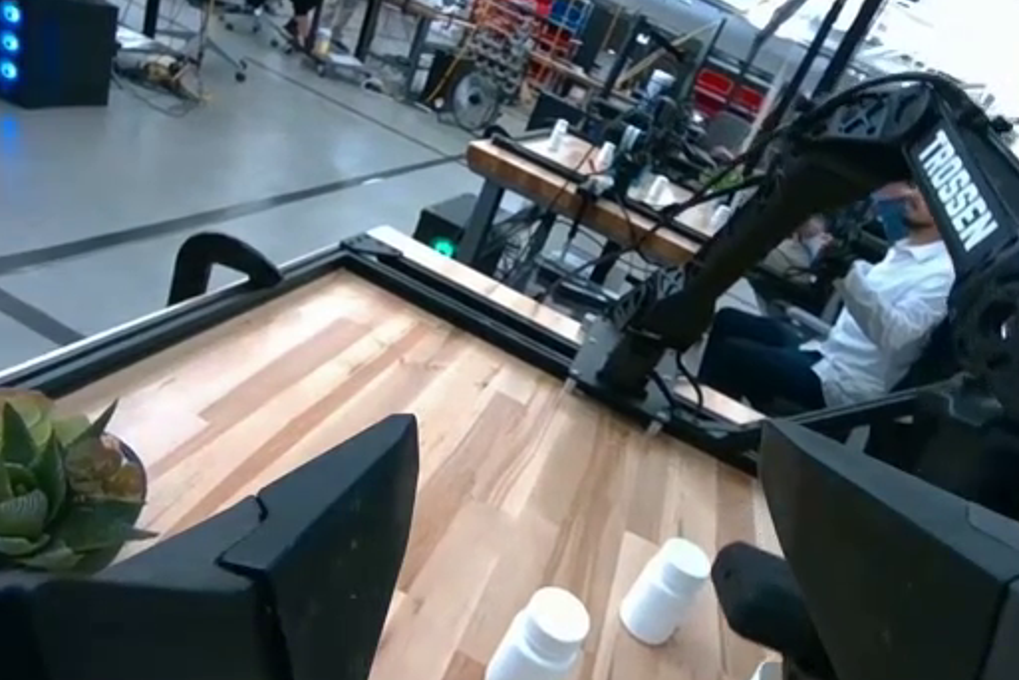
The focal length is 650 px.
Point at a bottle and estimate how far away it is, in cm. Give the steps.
Pixel: (662, 595)
Edges: (634, 636), (696, 546)
Size in the image = √((696 - 634)² + (636 - 546)²) = 109 px
Real size ≈ 8.2 cm
Depth = focal length · real size / size in the image = 650 · 8.2 / 109 = 48.9 cm
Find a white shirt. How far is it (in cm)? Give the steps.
Pixel: (896, 293)
Edges: (843, 295), (923, 347)
Size in the image = √((923 - 843)² + (347 - 295)²) = 95 px
Real size ≈ 26.9 cm
Depth = focal length · real size / size in the image = 650 · 26.9 / 95 = 184.1 cm
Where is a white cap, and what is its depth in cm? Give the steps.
Pixel: (557, 623)
Edges: (540, 652), (570, 594)
Size in the image = √((570 - 540)² + (652 - 594)²) = 65 px
Real size ≈ 3.6 cm
Depth = focal length · real size / size in the image = 650 · 3.6 / 65 = 36.0 cm
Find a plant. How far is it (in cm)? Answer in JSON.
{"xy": [22, 482], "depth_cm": 27.0}
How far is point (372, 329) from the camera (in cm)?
69.4
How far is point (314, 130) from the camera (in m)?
4.099
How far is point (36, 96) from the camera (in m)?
2.758
